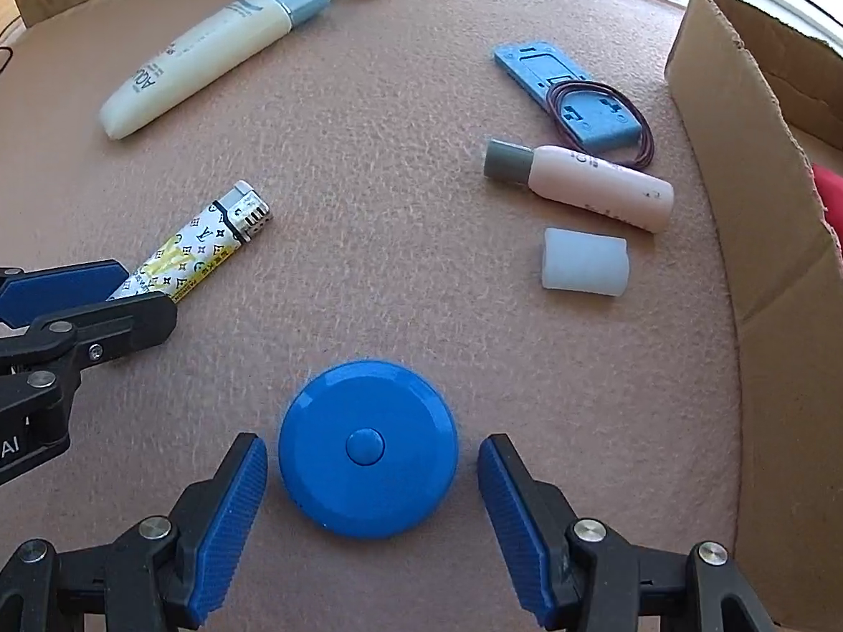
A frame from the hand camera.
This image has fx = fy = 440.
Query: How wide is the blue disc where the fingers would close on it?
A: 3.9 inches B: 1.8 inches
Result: B: 1.8 inches
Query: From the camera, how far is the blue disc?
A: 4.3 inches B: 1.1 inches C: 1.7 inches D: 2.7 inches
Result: A: 4.3 inches
